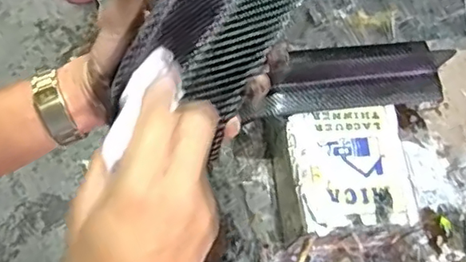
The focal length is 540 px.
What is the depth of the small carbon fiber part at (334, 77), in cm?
72.9
